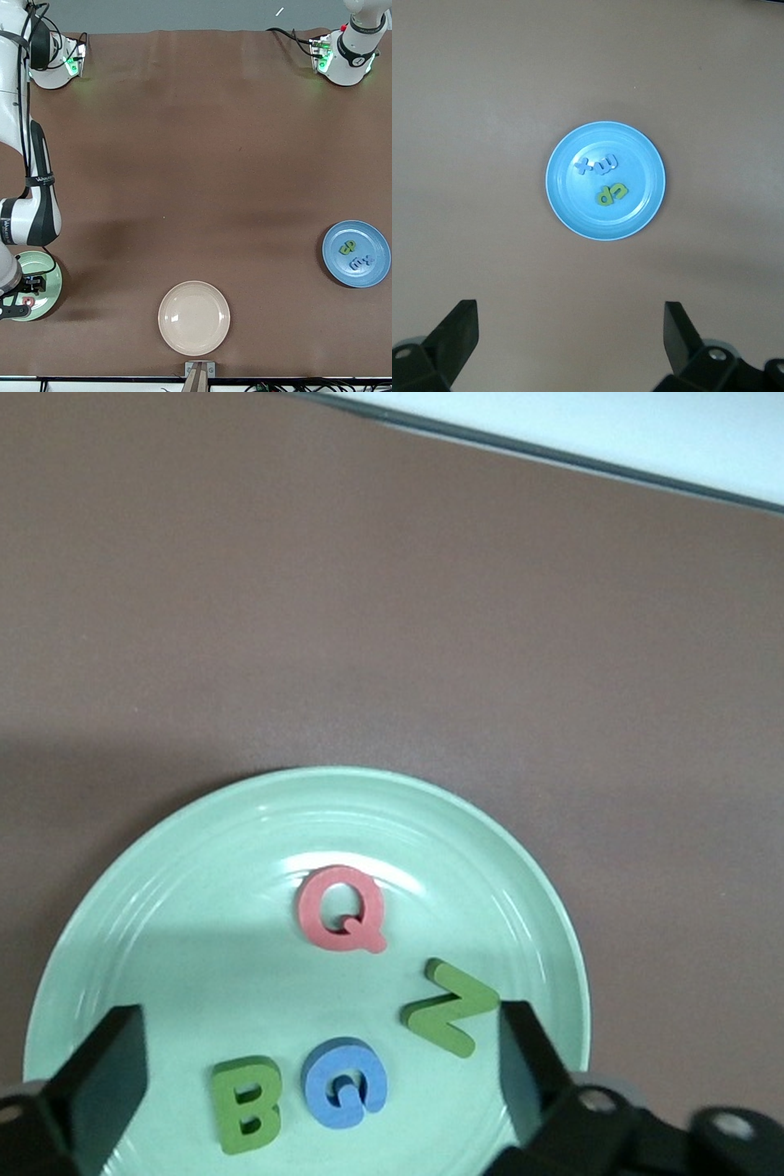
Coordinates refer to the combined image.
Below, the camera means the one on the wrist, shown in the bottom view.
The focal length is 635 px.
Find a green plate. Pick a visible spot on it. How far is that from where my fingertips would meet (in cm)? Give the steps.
Where the fingertips would meet: at (321, 1017), depth ≈ 16.4 cm
Green plate: at (161, 915), depth ≈ 22.0 cm
Forward = object depth − fingertip depth = 22.0 − 16.4 = 5.6 cm
Right of the fingertips ≈ -5.9 cm
Down from the fingertips ≈ -1.5 cm
Distance = √(forward² + right² + down²) = √(5.6² + (-5.9)² + (-1.5)²) = 8.3 cm
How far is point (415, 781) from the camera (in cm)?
22.8
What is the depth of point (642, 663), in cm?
27.5
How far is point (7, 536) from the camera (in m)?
0.220
